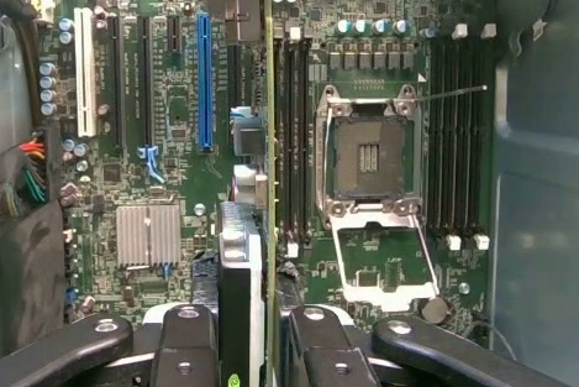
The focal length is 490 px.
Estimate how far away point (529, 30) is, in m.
0.310
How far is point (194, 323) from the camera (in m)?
0.104
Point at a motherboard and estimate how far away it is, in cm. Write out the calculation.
Location: (158, 97)
Edge pixels: (61, 130), (491, 124)
Size in the image = √((491 - 61)² + (130 - 124)²) = 430 px
True size ≈ 30.5 cm
Depth = focal length · true size / size in the image = 490 · 30.5 / 430 = 34.8 cm
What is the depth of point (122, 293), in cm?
35.2
